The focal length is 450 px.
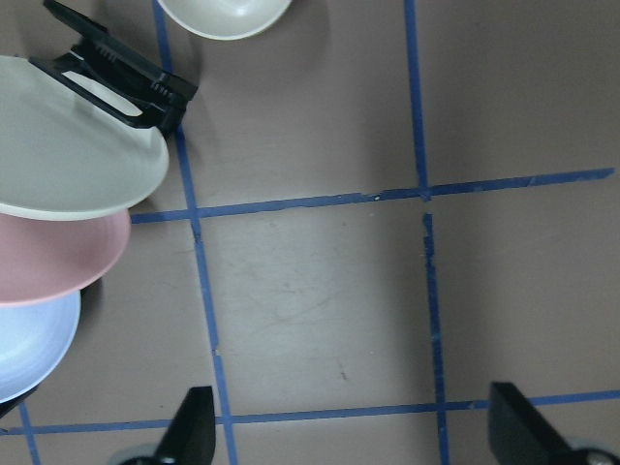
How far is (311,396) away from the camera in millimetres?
503

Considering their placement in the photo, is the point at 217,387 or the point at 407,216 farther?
the point at 217,387

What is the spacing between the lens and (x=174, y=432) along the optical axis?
0.118 metres

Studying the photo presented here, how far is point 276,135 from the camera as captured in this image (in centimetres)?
45.2

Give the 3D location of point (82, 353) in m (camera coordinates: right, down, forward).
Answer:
(-0.261, 0.135, 0.510)

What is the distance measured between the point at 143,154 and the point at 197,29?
0.406 ft

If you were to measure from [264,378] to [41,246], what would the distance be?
262mm

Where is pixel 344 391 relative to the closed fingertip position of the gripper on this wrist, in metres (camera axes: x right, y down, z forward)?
(0.023, 0.118, 0.340)

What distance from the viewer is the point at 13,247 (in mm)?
381

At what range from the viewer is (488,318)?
47.5cm

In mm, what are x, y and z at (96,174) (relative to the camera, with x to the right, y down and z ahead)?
(-185, -51, 384)

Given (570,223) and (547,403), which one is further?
(547,403)

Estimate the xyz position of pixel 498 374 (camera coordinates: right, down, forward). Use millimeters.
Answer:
(201, 152, 486)

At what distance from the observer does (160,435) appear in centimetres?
52.4

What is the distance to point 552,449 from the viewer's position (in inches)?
4.32

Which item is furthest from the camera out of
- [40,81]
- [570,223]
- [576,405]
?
[576,405]

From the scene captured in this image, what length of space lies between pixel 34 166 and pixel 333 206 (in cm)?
26.6

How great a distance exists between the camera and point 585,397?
0.486 m

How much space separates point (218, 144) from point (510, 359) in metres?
0.383

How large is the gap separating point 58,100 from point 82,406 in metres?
0.343

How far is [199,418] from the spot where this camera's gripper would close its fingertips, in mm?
55

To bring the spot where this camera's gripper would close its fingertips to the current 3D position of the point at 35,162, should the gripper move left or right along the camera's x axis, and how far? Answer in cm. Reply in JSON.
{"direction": "left", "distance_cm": 23.4}

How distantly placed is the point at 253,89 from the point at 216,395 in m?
0.337

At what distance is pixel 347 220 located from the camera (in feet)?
1.522

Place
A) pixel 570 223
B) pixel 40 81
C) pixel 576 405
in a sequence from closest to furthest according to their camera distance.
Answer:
pixel 40 81 < pixel 570 223 < pixel 576 405

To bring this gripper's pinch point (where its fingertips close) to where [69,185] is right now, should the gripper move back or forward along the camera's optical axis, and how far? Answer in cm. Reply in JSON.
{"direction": "forward", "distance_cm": 19.5}

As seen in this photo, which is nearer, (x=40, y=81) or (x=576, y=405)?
(x=40, y=81)
